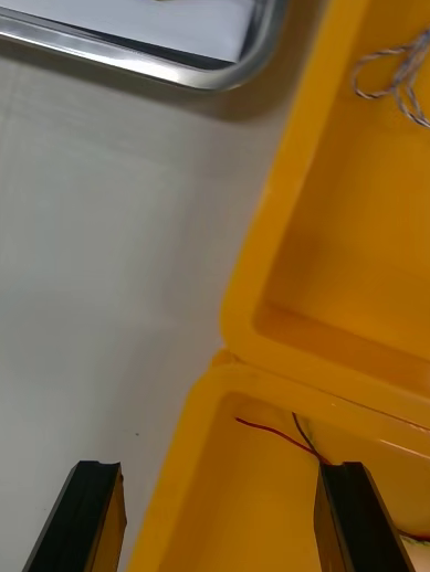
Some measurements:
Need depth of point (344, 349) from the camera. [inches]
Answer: Estimated at 9.4 inches.
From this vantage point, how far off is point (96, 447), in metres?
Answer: It's 0.300 metres away.
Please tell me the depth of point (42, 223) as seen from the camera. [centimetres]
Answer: Point (42, 223) sits about 28.1 centimetres away.
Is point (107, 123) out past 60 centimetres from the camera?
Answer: No
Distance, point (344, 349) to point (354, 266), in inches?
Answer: Best guess: 2.2 inches.
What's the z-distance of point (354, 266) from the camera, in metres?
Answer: That's 0.265 metres.
